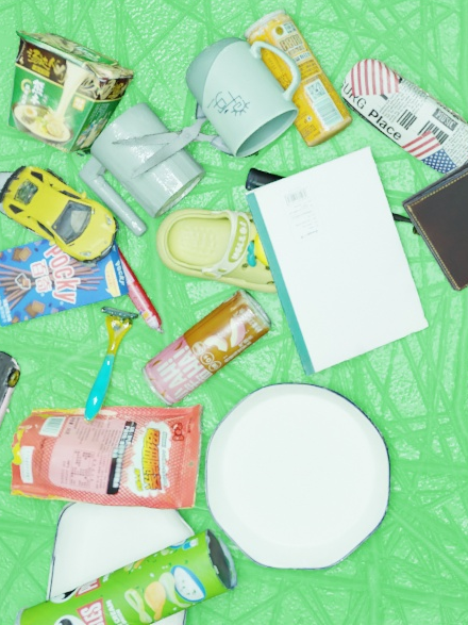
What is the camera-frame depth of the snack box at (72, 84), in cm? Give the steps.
Edge pixels: (17, 33), (129, 84)
True span across the view ≈ 13.6 cm
Apparent span = √((129 - 17)² + (84 - 33)²) = 123 px
Focal length ≈ 980 px
Depth = focal length · true span / apparent span = 980 · 13.6 / 123 = 108.4 cm
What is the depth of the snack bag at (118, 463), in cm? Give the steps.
Edge pixels: (11, 458), (199, 458)
True span across the view ≈ 20.8 cm
Apparent span = 199 - 11 = 188 px
Depth = focal length · true span / apparent span = 980 · 20.8 / 188 = 108.4 cm
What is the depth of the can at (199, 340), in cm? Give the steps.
Edge pixels: (152, 389), (260, 305)
True span across the view ≈ 15.1 cm
Apparent span = √((260 - 152)² + (389 - 305)²) = 137 px
Depth = focal length · true span / apparent span = 980 · 15.1 / 137 = 108.0 cm
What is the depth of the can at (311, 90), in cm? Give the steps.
Edge pixels: (261, 17), (332, 136)
True span across the view ≈ 15.1 cm
Apparent span = √((332 - 261)² + (136 - 17)²) = 139 px
Depth = focal length · true span / apparent span = 980 · 15.1 / 139 = 106.5 cm
